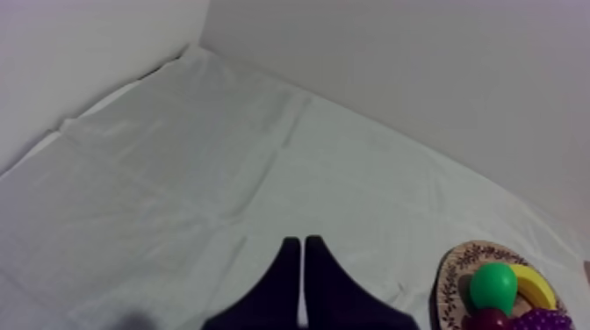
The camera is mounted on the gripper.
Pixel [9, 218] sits 0.266 m from the camera.
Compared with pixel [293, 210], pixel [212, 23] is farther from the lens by 0.242 m.
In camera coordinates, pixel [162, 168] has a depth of 0.405 m.
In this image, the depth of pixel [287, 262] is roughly 0.099 m.
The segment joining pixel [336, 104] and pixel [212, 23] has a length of 0.318 m.
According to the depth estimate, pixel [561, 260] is 0.567 m from the camera.
